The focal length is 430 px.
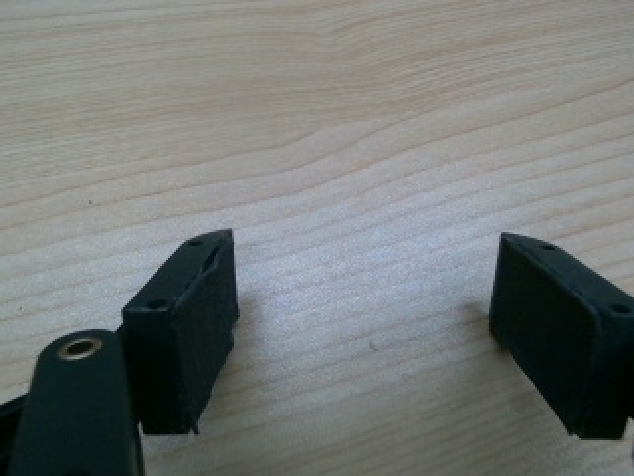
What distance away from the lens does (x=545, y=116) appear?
14.2cm

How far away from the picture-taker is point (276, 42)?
0.161 metres

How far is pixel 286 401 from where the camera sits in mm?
99

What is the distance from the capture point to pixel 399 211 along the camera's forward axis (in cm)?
12.4

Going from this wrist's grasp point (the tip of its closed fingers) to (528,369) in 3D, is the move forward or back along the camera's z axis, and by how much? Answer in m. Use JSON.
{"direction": "back", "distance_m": 0.032}

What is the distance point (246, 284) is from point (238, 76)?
8.0cm

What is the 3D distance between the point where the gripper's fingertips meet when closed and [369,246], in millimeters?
8

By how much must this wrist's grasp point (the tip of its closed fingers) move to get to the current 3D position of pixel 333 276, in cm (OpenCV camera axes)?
(-0.7, 0.3, 0.1)

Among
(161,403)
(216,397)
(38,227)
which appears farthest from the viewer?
(38,227)

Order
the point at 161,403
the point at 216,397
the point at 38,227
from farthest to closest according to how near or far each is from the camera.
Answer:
the point at 38,227
the point at 216,397
the point at 161,403

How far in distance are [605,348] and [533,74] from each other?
0.120m

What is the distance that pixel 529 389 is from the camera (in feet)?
0.326

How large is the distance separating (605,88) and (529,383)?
11.1 cm

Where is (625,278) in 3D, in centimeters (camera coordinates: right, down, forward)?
(8.2, 1.1, 11.3)

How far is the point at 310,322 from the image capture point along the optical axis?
4.26 inches

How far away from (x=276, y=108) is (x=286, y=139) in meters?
0.014

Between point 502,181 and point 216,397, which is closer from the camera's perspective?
point 216,397

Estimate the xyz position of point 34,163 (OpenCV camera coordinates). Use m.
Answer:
(-0.087, -0.023, 0.134)

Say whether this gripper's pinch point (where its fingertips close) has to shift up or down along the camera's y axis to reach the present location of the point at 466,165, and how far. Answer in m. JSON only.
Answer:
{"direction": "up", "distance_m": 0.030}

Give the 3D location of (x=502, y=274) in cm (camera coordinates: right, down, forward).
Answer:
(3.9, 0.8, 8.9)

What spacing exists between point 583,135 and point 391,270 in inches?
3.23

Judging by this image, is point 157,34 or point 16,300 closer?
point 16,300

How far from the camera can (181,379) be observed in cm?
6.6

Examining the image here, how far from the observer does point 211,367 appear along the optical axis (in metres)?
0.077

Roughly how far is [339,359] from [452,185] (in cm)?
6.2

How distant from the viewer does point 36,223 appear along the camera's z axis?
123mm

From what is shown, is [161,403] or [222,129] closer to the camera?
[161,403]
